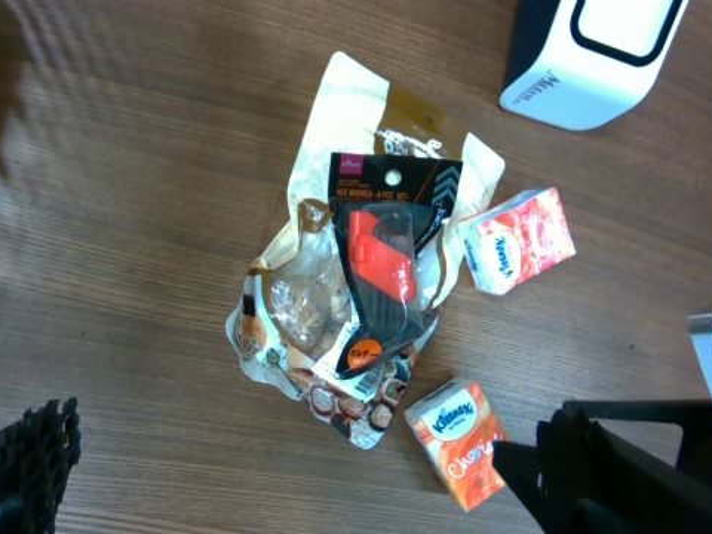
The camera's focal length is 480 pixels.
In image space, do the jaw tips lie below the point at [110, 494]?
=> no
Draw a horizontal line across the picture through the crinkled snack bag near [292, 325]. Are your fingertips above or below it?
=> below
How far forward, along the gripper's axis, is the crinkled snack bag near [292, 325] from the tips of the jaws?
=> ~0.173 m
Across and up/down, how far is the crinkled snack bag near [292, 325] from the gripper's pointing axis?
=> left 0.007 m, then down 0.085 m
